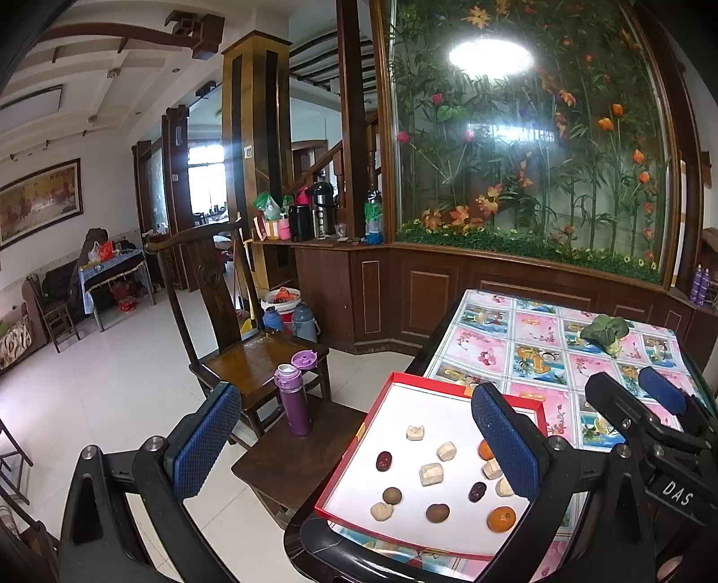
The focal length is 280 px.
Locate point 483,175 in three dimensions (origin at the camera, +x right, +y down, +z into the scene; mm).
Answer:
(680, -682, 1246)

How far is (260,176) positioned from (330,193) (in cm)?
56.6

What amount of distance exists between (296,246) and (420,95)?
4.020 ft

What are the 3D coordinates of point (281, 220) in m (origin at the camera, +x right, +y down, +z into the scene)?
(-0.505, -0.560, 1.765)

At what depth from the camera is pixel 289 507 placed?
1.575 ft

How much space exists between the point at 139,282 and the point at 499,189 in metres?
4.31

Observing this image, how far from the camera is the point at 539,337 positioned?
1.853 ft

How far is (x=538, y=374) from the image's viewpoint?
448 mm

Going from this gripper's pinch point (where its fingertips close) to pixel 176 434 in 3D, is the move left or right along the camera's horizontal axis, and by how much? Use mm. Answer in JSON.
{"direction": "left", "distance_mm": 58}

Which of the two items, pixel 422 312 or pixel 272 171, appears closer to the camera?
pixel 422 312

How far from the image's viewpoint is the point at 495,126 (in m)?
1.10

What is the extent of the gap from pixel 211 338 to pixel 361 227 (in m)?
1.54

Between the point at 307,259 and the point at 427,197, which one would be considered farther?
the point at 307,259

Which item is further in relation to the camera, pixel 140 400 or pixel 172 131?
pixel 172 131

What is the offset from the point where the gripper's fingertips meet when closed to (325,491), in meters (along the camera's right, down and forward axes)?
(-0.033, 0.170, 0.120)

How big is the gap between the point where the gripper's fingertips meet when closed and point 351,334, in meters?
1.68

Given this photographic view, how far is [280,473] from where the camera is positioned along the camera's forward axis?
56.1 centimetres

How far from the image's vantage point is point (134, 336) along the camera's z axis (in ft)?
6.95

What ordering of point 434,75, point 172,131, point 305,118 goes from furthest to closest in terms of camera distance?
point 305,118
point 172,131
point 434,75

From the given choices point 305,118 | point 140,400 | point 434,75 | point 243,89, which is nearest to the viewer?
point 434,75

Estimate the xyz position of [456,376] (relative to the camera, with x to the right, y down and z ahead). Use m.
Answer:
(0.183, 0.132, 0.468)

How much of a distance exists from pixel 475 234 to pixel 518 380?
1141mm

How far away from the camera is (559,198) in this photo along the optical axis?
109.5cm

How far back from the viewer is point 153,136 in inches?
110.39

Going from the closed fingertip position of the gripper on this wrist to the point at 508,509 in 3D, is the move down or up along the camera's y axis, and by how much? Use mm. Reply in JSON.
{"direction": "down", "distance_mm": 192}

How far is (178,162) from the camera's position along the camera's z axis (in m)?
2.62

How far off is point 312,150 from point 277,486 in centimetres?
563.0
